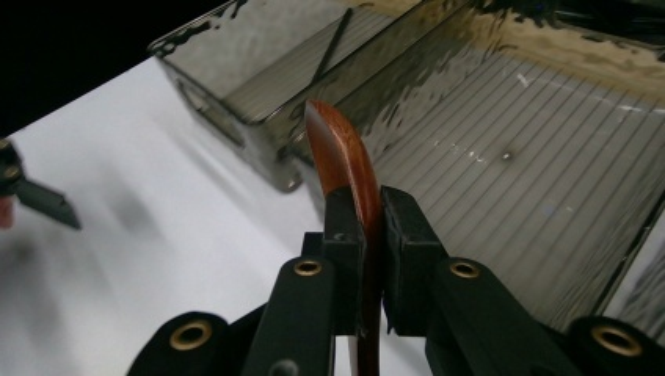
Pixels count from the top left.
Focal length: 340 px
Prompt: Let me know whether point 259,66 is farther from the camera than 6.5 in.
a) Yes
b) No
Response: a

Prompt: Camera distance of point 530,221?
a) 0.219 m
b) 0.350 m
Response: a

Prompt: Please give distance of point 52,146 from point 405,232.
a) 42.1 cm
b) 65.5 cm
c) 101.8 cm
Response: a

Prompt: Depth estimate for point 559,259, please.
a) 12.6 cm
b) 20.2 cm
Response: b

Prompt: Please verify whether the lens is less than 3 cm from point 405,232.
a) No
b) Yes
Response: a

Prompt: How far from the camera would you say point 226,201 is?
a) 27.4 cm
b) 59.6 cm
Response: a

